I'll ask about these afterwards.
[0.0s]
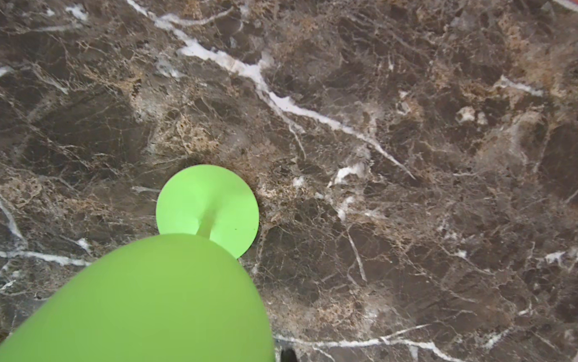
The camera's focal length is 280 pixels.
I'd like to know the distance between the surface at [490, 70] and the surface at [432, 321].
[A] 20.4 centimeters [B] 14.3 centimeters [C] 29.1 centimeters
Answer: [A]
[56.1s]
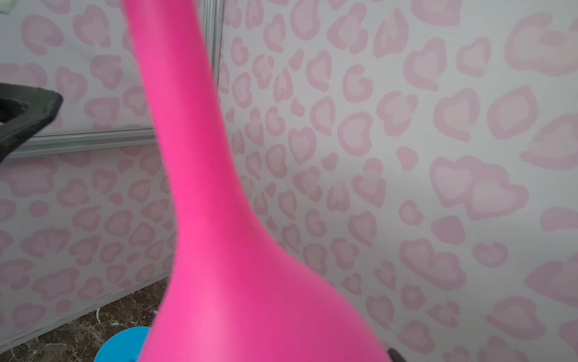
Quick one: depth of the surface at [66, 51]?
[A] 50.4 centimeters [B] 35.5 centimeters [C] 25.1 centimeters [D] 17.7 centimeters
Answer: [A]
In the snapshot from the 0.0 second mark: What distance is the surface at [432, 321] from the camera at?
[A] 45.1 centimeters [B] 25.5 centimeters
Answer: [B]
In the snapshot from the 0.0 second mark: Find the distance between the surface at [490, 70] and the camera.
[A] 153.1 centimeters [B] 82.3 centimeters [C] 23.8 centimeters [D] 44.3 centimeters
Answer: [C]
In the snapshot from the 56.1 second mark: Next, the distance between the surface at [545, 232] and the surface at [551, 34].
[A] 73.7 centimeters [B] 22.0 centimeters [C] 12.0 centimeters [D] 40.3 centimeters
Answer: [B]
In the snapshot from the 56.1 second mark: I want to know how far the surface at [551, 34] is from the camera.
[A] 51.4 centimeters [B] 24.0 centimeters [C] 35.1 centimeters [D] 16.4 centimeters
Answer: [C]
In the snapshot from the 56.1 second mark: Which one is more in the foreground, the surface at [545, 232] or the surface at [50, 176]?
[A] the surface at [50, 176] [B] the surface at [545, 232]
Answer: [B]
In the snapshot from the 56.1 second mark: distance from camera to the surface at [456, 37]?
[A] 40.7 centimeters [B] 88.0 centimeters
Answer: [A]
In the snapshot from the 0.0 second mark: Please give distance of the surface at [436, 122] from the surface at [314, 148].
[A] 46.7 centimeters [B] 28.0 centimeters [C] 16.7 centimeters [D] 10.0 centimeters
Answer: [D]
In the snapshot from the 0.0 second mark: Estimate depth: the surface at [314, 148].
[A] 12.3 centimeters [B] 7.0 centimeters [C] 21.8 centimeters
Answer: [C]
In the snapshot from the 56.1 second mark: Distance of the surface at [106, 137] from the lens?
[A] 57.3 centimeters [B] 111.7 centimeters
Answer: [A]
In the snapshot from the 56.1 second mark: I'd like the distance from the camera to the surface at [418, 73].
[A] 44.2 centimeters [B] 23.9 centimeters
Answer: [A]
